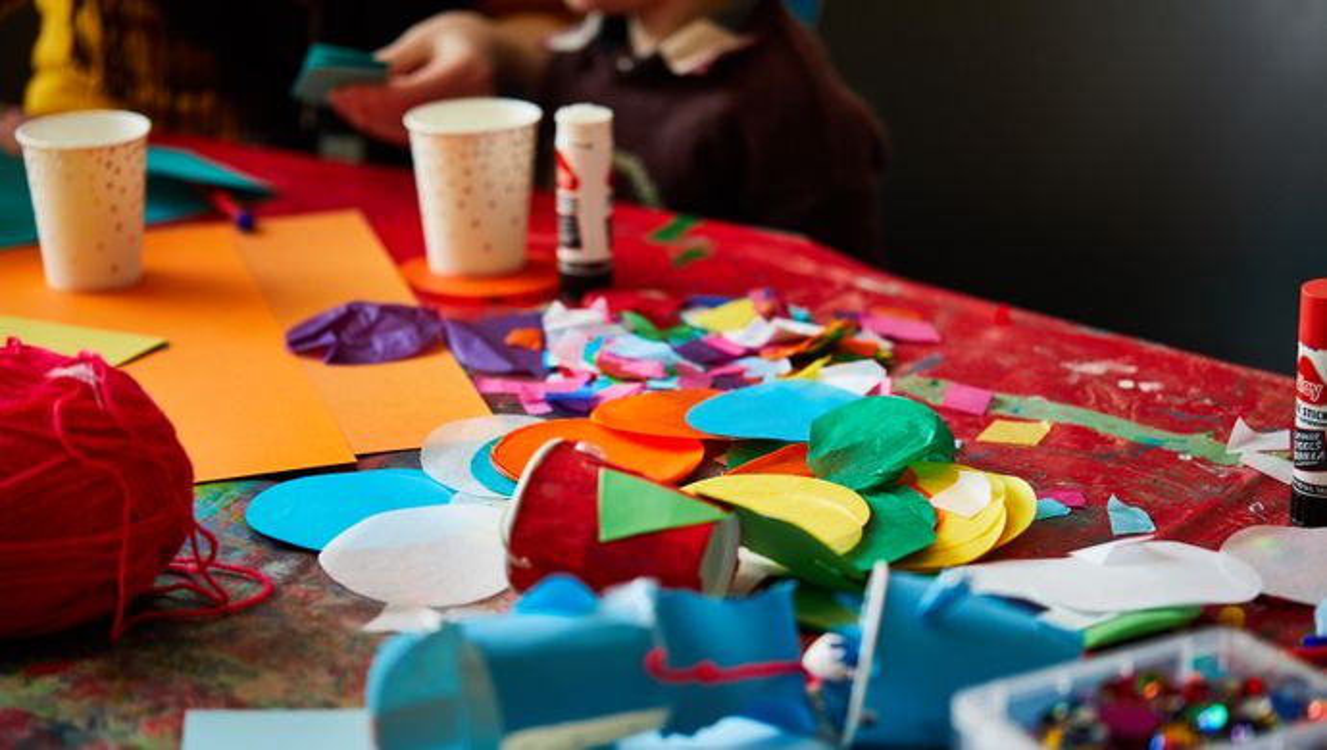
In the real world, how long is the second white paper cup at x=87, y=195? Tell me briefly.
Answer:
0.09 meters, roughly.
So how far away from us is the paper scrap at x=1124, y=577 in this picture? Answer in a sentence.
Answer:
The camera is 0.92 meters from the paper scrap at x=1124, y=577.
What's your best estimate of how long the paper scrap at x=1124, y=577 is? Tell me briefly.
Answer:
Around 0.10 meters, longest side.
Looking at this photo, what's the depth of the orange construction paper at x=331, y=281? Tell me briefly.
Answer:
Around 1.27 meters.
